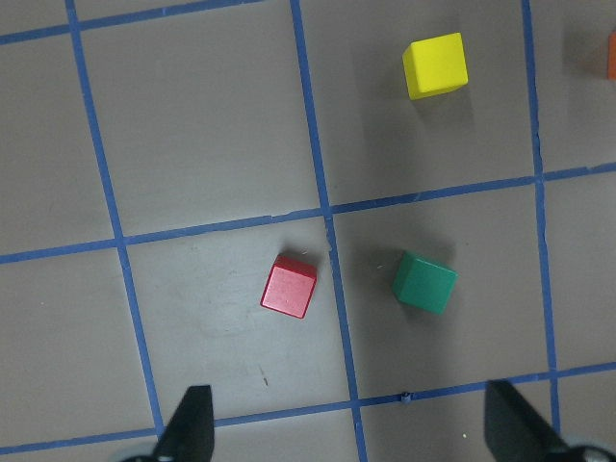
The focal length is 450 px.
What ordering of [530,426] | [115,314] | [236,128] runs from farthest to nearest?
1. [115,314]
2. [236,128]
3. [530,426]

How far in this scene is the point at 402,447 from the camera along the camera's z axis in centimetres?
55.3

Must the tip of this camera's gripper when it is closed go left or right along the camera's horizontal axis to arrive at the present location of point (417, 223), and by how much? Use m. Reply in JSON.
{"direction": "right", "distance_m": 0.109}

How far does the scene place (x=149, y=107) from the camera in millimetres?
489

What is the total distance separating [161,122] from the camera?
0.49m

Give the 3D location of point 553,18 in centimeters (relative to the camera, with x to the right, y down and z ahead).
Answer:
(26.1, -23.0, 47.6)

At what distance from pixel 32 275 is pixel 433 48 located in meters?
0.51

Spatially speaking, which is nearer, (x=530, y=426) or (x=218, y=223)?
(x=530, y=426)

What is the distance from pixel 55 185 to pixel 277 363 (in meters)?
0.33

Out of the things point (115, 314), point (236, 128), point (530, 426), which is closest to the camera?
point (530, 426)

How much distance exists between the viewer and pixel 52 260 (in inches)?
20.28

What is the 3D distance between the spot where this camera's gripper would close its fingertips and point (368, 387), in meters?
0.41

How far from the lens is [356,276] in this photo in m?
0.52

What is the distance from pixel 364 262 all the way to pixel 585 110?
29.6 cm

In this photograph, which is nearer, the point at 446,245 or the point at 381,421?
the point at 446,245

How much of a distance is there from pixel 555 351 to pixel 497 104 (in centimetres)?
30.1

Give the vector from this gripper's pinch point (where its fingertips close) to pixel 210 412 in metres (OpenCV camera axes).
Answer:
(-0.044, 0.000, -0.018)

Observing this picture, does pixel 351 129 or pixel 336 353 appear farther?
pixel 336 353

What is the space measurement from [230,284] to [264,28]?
0.29 metres

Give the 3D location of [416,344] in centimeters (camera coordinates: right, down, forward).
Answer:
(12.6, 13.3, 53.2)

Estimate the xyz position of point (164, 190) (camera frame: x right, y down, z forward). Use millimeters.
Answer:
(-165, -48, 503)

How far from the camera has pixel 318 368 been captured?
0.54 metres

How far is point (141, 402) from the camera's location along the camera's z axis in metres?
0.54

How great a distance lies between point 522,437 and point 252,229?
0.41m

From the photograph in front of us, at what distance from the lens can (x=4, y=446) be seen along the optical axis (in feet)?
1.80

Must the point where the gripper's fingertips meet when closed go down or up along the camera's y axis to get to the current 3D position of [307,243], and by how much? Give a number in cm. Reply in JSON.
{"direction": "up", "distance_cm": 4.5}

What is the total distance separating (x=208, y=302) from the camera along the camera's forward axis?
0.52 meters
